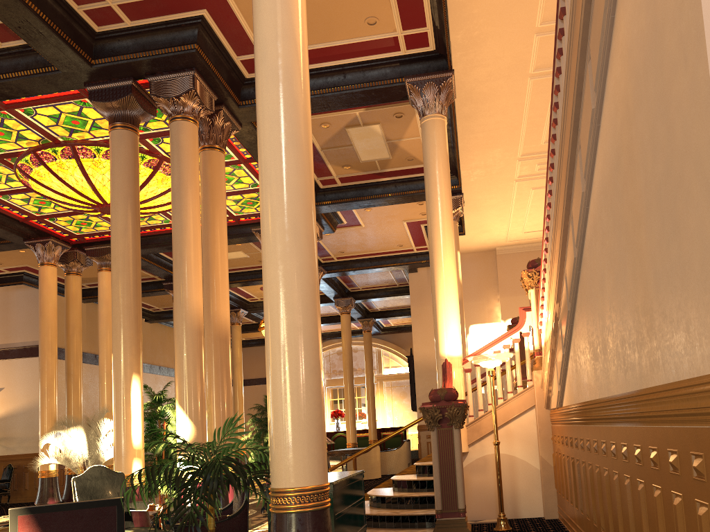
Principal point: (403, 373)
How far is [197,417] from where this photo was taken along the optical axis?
7331 mm

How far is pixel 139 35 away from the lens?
7204 mm

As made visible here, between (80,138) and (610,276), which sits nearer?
(610,276)

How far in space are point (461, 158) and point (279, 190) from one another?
8.60m

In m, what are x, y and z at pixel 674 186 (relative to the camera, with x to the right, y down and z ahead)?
(1.14, -0.79, 2.55)

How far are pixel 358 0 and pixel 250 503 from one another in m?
8.81

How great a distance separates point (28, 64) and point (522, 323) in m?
6.98

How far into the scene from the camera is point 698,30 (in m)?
2.18

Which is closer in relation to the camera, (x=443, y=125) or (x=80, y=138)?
(x=443, y=125)

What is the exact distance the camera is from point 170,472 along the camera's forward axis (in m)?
3.73

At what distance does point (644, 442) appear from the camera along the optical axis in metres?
3.26

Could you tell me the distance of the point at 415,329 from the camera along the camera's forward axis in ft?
58.8

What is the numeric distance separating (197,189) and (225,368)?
2350 millimetres

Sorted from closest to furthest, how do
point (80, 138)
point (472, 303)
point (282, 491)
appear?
point (282, 491)
point (80, 138)
point (472, 303)

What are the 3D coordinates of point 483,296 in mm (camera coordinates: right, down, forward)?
(2360, -2256, 17765)

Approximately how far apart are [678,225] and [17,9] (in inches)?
284

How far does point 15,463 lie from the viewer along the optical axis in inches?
656

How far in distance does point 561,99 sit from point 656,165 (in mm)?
2461

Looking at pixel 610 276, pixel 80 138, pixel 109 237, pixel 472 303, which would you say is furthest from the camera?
pixel 472 303

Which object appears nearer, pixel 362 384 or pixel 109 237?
pixel 109 237

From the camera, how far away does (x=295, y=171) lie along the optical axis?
12.3 feet

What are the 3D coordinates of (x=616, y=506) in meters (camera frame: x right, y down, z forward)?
(1.43, 0.88, 3.99)

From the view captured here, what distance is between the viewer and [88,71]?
7420mm
